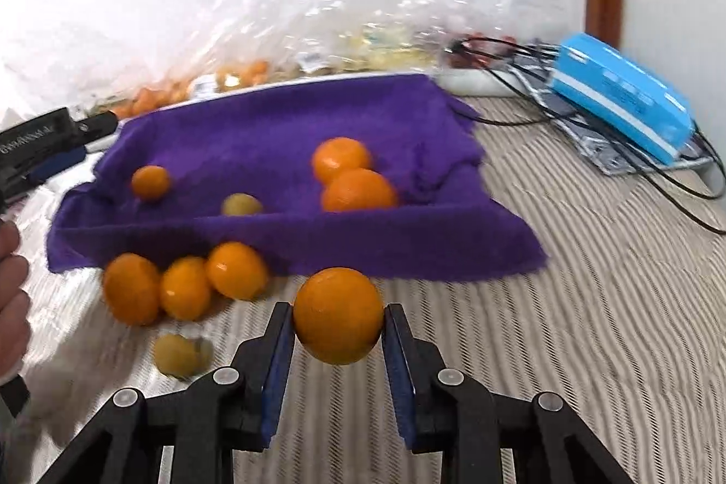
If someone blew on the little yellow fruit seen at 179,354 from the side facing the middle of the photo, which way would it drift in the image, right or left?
left
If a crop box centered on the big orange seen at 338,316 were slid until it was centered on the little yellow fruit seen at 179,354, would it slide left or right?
left
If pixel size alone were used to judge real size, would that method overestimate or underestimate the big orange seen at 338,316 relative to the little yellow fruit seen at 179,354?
overestimate
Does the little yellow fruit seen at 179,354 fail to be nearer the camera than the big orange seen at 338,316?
yes
